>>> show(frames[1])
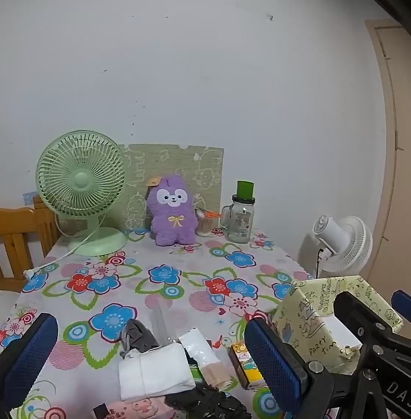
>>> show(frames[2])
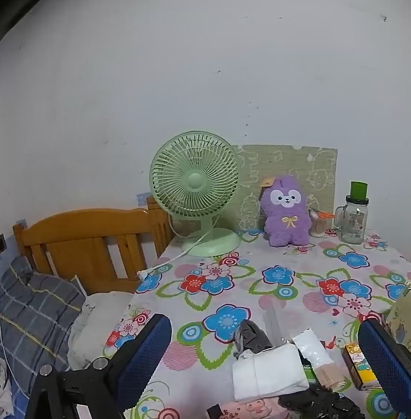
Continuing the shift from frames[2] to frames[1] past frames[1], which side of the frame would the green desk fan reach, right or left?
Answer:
Left
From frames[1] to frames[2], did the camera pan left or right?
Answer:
Left
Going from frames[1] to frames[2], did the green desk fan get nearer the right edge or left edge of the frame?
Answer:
Right edge
